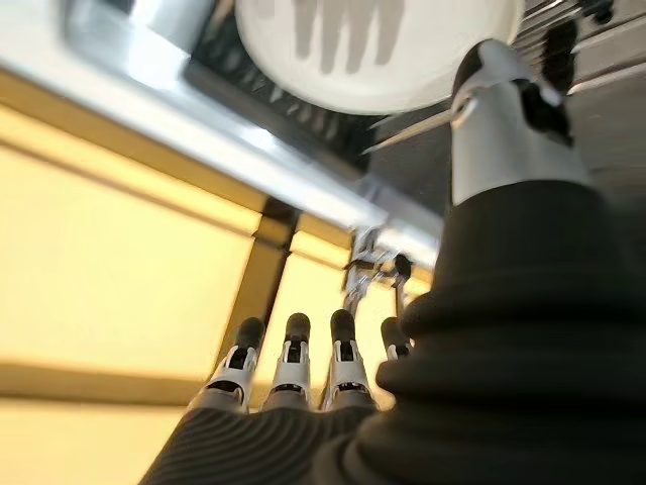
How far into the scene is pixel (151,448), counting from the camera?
41.4cm
